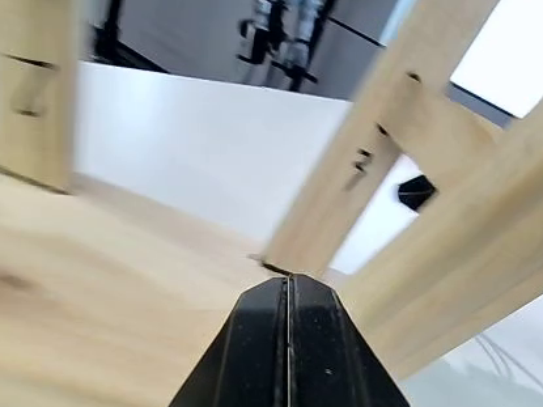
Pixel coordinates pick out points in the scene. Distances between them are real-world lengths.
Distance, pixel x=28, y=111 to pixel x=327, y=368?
22.3 cm
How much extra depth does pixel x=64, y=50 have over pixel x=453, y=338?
5.3 cm
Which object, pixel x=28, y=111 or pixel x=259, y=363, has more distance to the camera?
Pixel x=28, y=111
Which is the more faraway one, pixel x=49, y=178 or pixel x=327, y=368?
Pixel x=49, y=178
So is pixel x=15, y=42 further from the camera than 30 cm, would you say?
No
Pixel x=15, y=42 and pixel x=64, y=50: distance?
2.3 cm
